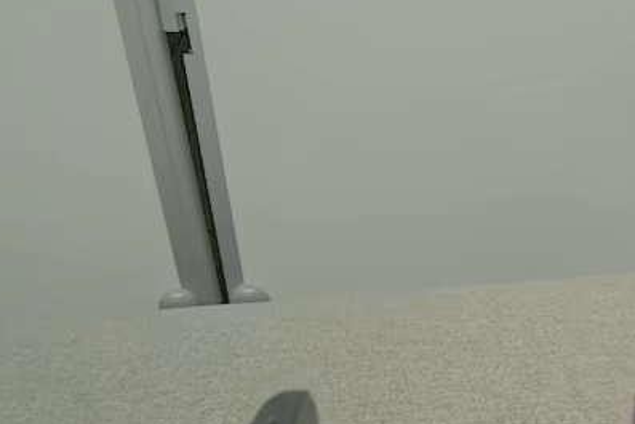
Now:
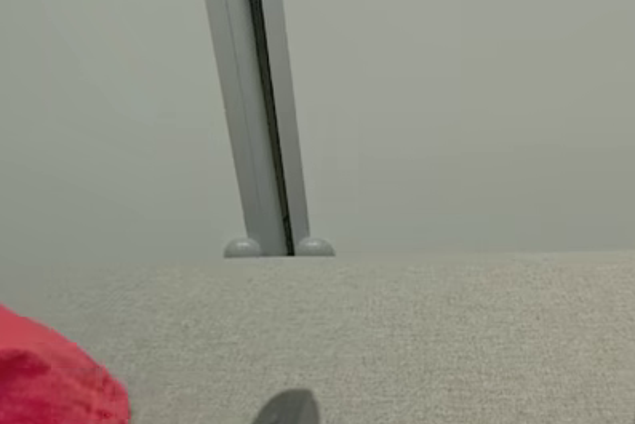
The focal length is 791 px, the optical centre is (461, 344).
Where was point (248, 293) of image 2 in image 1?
[183, 342]
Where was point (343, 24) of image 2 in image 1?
[265, 77]
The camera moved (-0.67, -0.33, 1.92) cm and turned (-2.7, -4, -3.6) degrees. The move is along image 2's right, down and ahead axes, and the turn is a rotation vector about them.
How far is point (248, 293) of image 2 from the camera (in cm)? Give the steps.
Same point in image 1: (183, 342)
Lens distortion: small
With the camera's turn undone = (183, 342) rotated by (2.7, 4, 3.6) degrees = (245, 290)
Parallax in x = 245 − 248 = -3 px, too small to triangulate
Depth by eye ≈ 41.7 cm
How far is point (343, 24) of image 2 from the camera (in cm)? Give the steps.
Same point in image 1: (265, 77)
Lens distortion: small
With the camera's turn undone = (265, 77) rotated by (2.7, 4, 3.6) degrees = (338, 29)
Parallax in x = 338 − 343 = -5 px, too small to triangulate
Depth by eye ≈ 71.5 cm
